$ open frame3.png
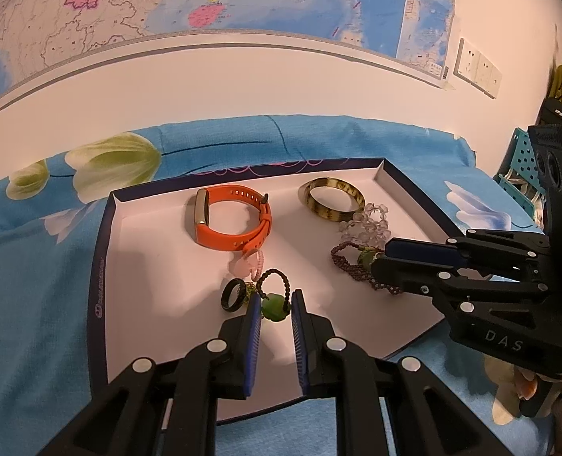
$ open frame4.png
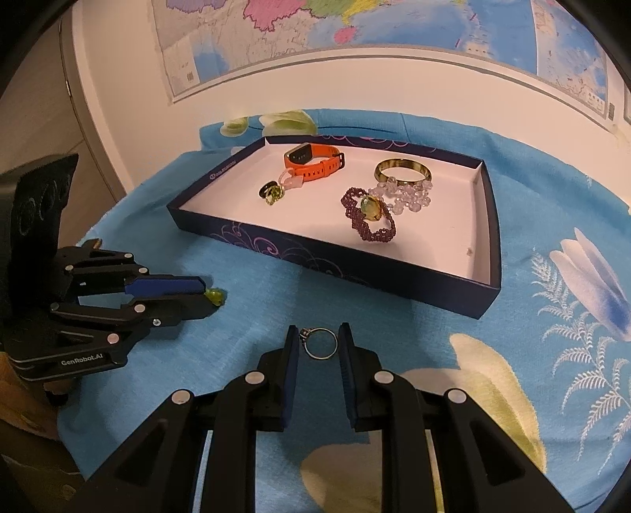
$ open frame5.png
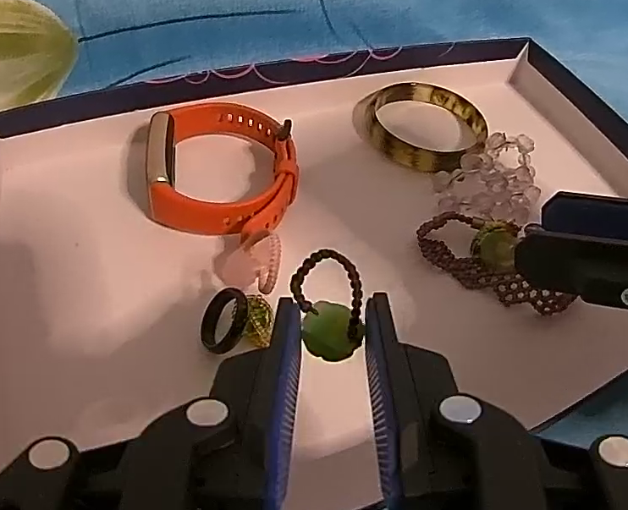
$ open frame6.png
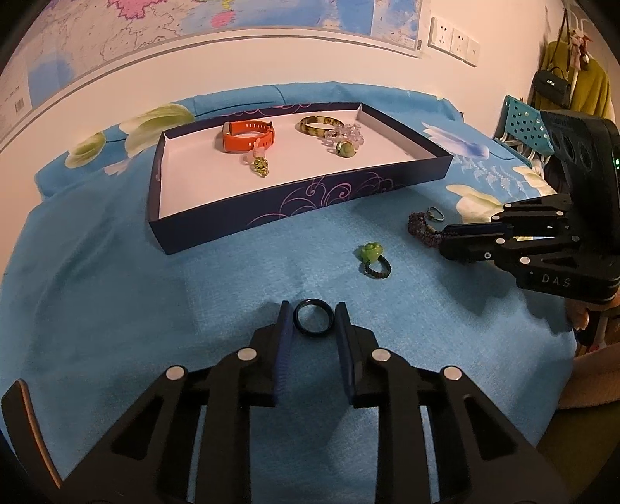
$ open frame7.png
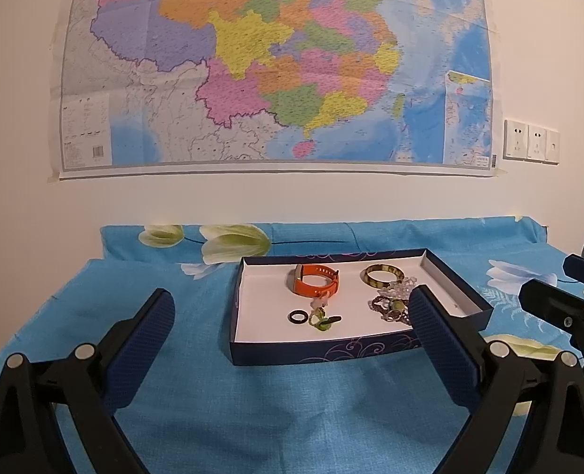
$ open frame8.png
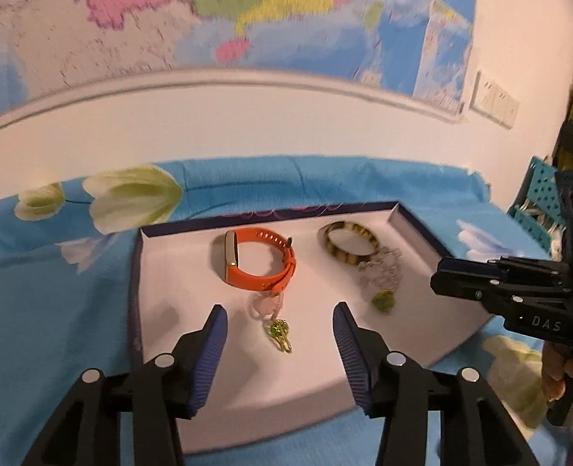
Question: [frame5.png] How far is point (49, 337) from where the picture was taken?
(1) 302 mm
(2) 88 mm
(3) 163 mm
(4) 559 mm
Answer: 3

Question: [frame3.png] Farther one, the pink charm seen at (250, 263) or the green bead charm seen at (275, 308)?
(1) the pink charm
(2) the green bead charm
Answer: 1

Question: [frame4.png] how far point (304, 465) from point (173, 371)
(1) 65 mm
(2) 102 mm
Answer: 2

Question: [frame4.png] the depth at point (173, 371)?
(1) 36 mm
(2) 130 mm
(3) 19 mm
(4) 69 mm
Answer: 2

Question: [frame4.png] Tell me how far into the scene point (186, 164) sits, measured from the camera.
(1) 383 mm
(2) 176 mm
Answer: 1

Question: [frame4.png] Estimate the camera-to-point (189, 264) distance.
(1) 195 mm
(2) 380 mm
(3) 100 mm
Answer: 1

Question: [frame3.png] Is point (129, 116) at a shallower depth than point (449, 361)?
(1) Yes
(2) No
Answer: 2

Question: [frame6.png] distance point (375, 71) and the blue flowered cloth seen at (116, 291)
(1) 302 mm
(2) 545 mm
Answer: 2

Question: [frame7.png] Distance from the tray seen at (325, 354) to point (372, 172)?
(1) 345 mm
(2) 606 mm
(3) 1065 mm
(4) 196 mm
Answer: 1

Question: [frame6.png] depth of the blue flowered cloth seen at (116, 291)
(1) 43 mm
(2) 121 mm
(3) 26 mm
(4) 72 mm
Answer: 2

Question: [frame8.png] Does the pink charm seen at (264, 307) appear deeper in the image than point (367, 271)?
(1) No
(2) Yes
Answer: 1

